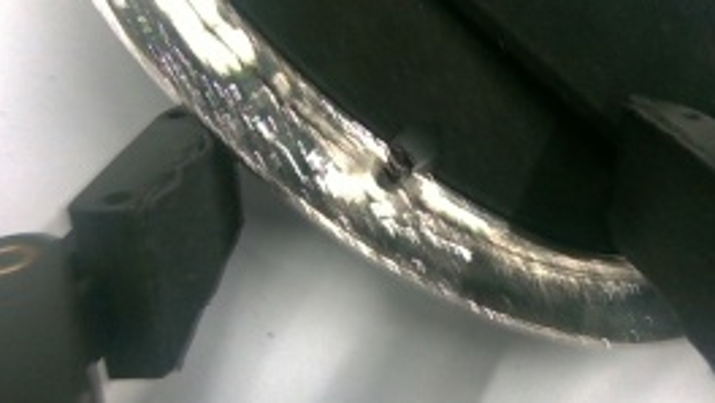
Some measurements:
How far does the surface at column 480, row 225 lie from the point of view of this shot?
Close to 88 mm.

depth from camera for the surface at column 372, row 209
Maybe 84 mm.

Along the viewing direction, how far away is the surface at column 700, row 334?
76 mm.

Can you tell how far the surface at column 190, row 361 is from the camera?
The camera is 93 mm from the surface at column 190, row 361.

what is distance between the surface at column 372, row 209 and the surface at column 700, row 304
About 45 mm.

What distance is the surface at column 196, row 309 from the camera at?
Roughly 79 mm.

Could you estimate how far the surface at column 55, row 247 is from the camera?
It's about 68 mm away.

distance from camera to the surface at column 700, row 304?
About 75 mm.

